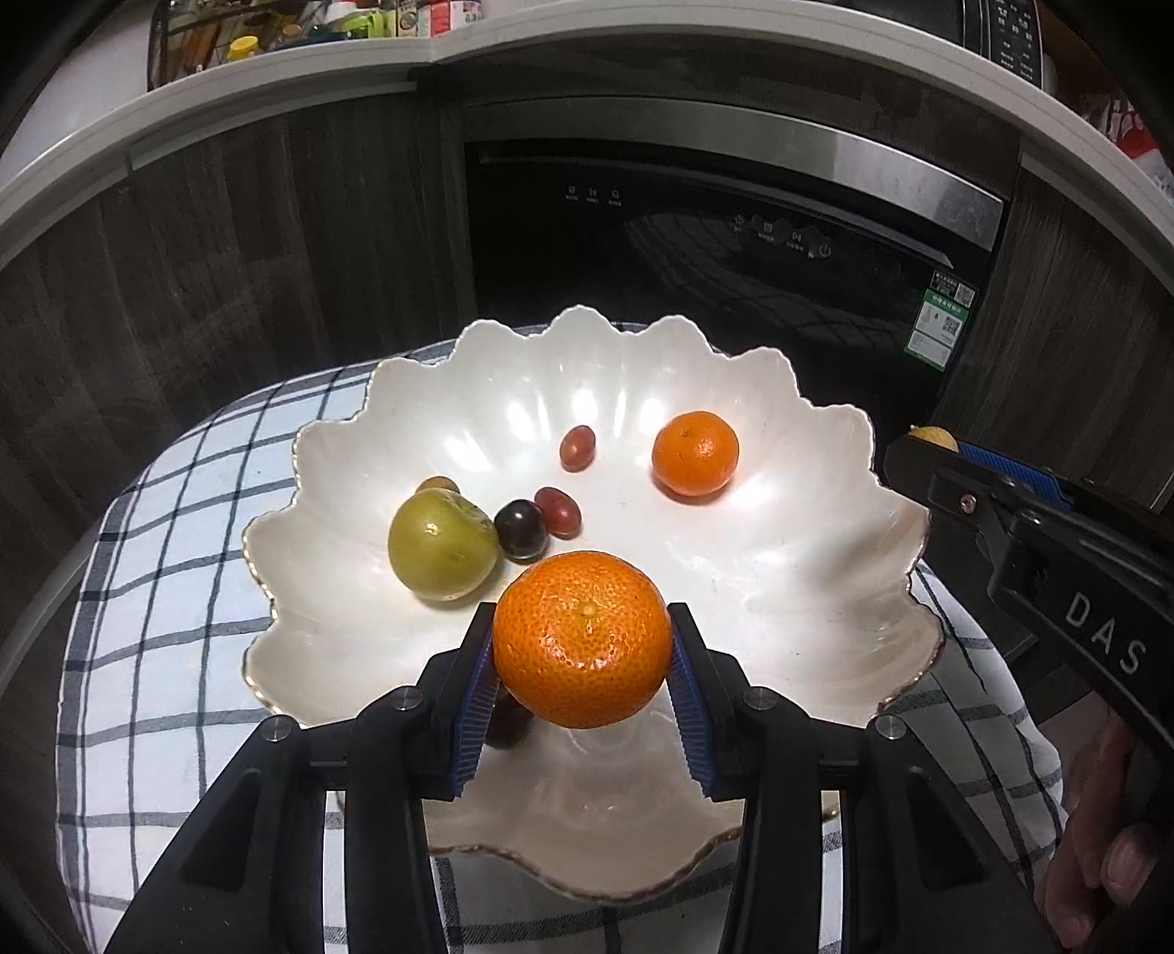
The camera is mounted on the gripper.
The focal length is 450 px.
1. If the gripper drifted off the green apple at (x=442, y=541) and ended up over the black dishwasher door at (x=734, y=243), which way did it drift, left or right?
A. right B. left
A.
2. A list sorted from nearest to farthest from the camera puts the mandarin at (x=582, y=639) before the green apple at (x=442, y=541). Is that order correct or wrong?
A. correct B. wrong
A.
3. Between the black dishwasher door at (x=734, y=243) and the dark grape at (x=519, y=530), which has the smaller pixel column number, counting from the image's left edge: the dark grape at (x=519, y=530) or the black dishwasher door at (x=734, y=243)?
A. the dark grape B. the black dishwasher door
A.
